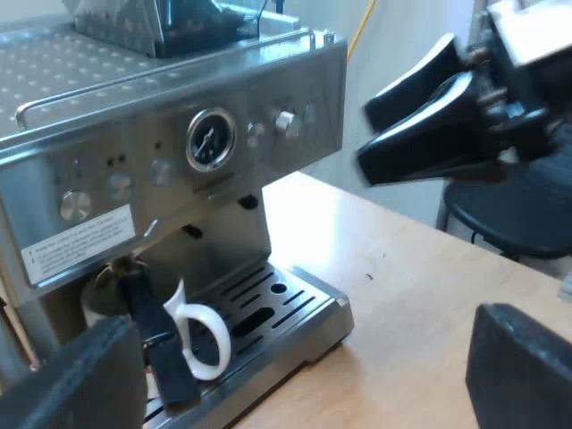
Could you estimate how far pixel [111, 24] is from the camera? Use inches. Looks like 16.7 in.
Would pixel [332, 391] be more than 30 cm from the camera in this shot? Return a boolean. true
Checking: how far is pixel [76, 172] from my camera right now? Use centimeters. It's 30.9 cm away.
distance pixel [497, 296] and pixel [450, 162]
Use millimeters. 447 mm
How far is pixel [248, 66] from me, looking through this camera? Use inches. 15.0 in or so.
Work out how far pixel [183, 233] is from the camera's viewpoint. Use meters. About 0.540 m from the camera.
